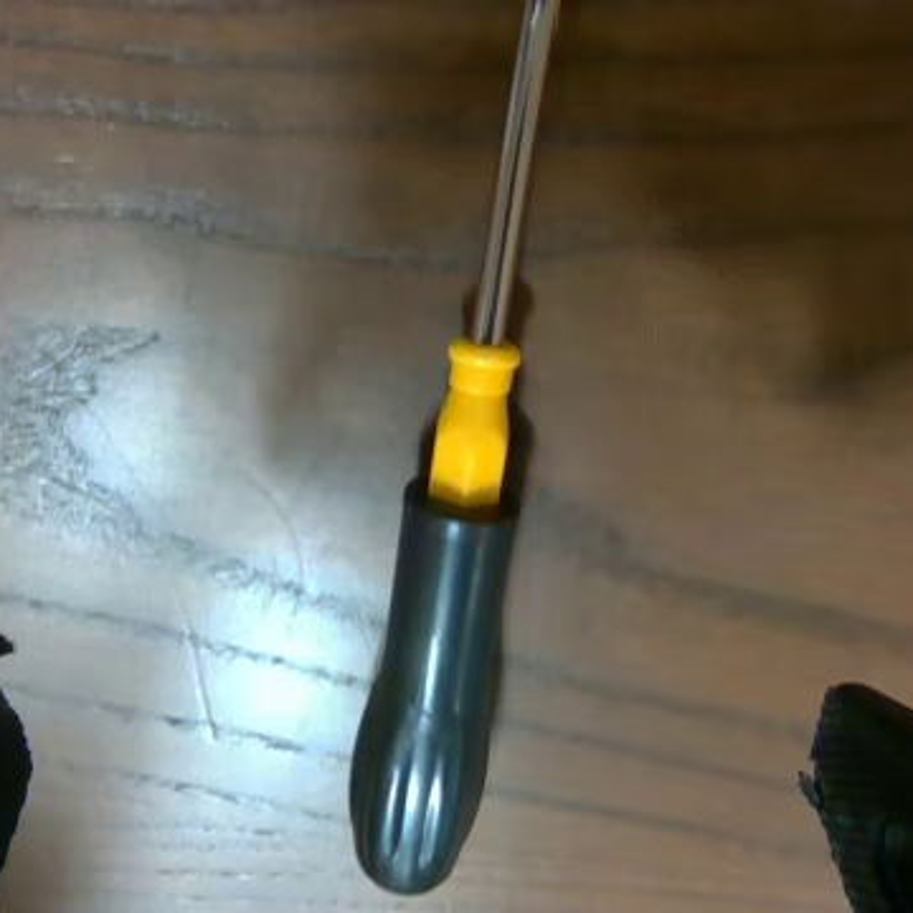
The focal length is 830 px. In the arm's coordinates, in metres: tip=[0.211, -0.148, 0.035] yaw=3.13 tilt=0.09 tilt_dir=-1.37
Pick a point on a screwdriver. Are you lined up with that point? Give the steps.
Screwdriver: at (427, 718)
Going straight down, the gripper lands at: (415, 603)
Error right in the image ≈ 0.002 m
Error up in the image ≈ -0.021 m
Image right, in the arm's axes = (cos(yaw), sin(yaw)) = (cos(3.13), sin(3.13)) = (-1.000, 0.012)
Image up, in the arm's axes = (-sin(yaw), cos(yaw)) = (-0.012, -1.000)
Move = error right × image right + error up × image up = 0.002 × (-1.000, 0.012) + (-0.021) × (-0.012, -1.000) = (-0.002, 0.021) m
New position = tip + move = (0.211, -0.148) + (-0.002, 0.021) = (0.209, -0.127) m
Length of the move = √((-0.002)² + 0.021²) = 0.021 m
Lined up (within 0.02 m)? 0.021 ≥ 0.02, so no
